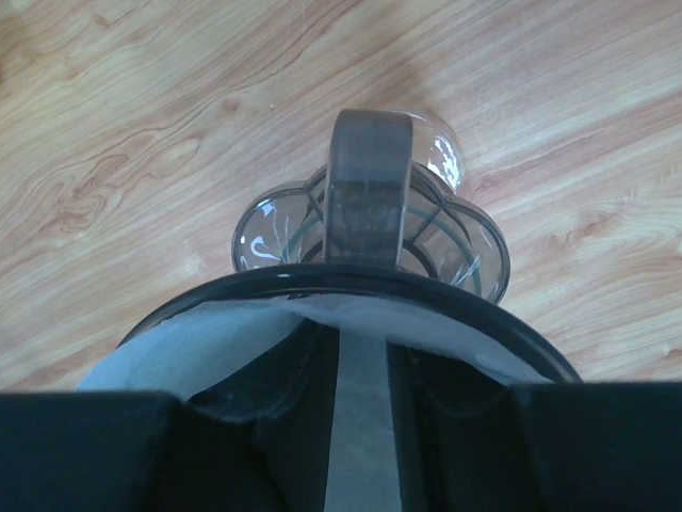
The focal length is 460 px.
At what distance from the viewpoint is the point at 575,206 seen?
0.27 metres

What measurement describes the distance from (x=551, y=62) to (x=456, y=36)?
5.3 cm

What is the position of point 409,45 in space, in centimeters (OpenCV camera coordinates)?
(3.8, -11.4, 24.4)

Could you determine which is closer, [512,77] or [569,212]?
[512,77]

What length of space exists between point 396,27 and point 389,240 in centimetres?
19.6

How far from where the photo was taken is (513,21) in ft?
0.76

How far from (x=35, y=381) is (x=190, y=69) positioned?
314mm

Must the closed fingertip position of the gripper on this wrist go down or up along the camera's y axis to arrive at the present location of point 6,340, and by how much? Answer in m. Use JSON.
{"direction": "down", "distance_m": 0.053}

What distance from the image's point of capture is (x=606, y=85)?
0.24 m

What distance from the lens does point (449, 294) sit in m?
0.08

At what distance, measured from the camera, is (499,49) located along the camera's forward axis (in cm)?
23.8

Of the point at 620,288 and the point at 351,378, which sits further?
the point at 620,288

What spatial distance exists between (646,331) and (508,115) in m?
0.18

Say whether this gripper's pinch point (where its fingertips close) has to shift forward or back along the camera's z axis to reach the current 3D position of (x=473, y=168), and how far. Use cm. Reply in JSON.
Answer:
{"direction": "forward", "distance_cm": 11.9}

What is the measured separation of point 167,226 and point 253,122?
0.323 ft

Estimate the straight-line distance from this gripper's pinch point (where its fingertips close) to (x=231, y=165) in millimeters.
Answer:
175

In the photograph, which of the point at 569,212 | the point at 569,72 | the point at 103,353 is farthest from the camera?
the point at 103,353

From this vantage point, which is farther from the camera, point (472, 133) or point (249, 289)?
point (472, 133)

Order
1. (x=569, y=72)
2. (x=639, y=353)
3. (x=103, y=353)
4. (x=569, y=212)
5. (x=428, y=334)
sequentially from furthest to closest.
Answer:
1. (x=103, y=353)
2. (x=639, y=353)
3. (x=569, y=212)
4. (x=569, y=72)
5. (x=428, y=334)

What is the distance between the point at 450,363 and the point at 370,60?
0.21 metres

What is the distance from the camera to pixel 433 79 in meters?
0.25

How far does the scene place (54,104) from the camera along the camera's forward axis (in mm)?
290

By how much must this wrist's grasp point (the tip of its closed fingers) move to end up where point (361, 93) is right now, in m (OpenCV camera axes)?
(0.010, -0.110, 0.110)

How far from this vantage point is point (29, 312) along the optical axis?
1.225 feet

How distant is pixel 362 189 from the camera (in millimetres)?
86

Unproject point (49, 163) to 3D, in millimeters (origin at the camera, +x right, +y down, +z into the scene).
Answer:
(-192, -61, 310)

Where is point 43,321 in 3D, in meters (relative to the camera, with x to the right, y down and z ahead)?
(-0.237, 0.052, 0.376)
